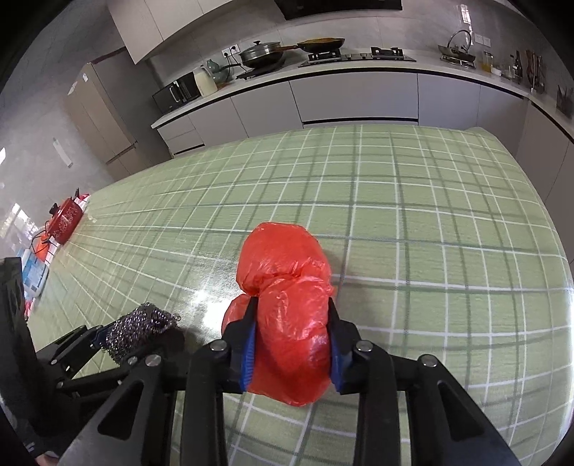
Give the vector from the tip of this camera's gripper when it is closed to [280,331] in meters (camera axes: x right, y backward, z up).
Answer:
(-0.005, 0.043, 0.002)

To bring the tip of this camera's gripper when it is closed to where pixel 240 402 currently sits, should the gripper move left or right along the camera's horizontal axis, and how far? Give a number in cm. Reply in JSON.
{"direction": "left", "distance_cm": 3.1}

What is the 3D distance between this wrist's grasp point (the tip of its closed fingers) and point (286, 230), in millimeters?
47

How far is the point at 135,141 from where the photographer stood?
56.83 inches

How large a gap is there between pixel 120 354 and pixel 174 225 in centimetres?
16.2

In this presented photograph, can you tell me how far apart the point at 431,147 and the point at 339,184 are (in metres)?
0.130

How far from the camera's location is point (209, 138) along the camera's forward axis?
1.522 meters

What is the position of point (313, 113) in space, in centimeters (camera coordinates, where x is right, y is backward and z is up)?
(15.4, -119.5, 84.4)

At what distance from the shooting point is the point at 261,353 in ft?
0.287

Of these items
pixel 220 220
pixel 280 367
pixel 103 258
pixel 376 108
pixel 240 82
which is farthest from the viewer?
pixel 240 82

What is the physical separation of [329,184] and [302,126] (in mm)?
1319

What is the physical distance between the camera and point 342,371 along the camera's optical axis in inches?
2.57

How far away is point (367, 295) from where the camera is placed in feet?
0.427

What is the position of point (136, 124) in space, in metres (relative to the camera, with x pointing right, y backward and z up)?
(-1.386, -1.396, 1.118)

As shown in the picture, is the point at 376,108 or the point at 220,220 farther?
the point at 376,108

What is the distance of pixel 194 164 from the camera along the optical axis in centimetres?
32.4

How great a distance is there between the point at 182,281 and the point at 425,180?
0.795 ft

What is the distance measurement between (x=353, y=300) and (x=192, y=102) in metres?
1.834

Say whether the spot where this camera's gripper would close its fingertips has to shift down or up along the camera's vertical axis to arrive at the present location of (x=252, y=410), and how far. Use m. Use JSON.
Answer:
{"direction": "down", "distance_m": 0.062}

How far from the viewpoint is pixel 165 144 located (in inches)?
69.24

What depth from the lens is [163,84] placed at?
5.118ft

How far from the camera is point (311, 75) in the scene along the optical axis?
0.985 m

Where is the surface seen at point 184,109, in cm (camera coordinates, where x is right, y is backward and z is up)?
(-81.4, -132.3, 107.2)

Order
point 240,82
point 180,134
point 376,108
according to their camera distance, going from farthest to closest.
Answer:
1. point 180,134
2. point 240,82
3. point 376,108

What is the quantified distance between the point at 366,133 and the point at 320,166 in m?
0.088

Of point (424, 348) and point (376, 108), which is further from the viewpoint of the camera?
point (376, 108)

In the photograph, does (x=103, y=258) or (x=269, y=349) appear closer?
(x=269, y=349)
